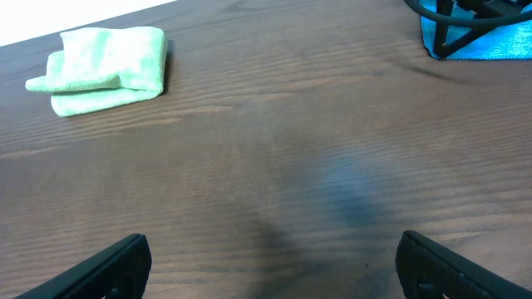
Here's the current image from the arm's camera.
from the fingertips, is the blue cloth at x=504, y=44 under 20cm away
A: Yes
B: No
Answer: B: No
